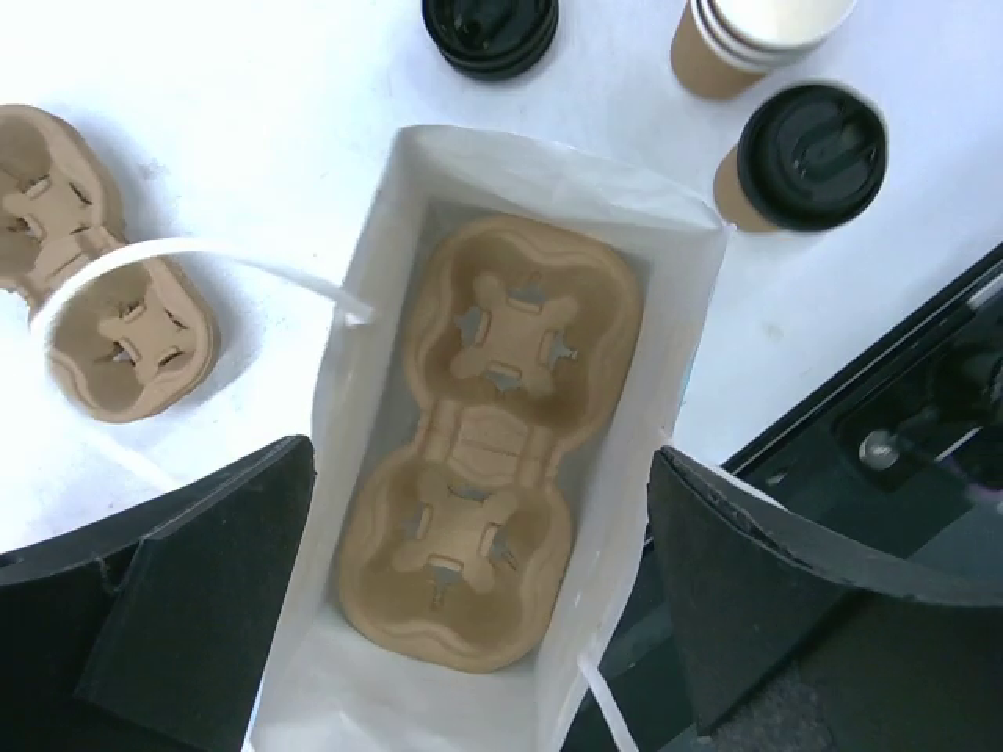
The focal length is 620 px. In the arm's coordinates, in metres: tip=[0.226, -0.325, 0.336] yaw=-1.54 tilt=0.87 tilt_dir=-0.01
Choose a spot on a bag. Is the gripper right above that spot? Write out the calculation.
Bag: at (336, 690)
Spot straight below the gripper: (475, 412)
Gap right in the picture ≈ -0.056 m
Gap up in the picture ≈ -0.111 m
Picture right, in the arm's axes = (cos(yaw), sin(yaw)) = (cos(-1.54), sin(-1.54)) = (0.031, -1.000)
Picture up, in the arm's axes = (-sin(yaw), cos(yaw)) = (1.000, 0.031)
Move = gap right × picture right + gap up × picture up = -0.056 × (0.031, -1.000) + (-0.111) × (1.000, 0.031) = (-0.113, 0.053) m
New position = tip + move = (0.226, -0.325) + (-0.113, 0.053) = (0.113, -0.272) m
Distance to move = √((-0.113)² + 0.053²) = 0.125 m
Lined up (within 0.02 m)? 0.125 ≥ 0.02, so no
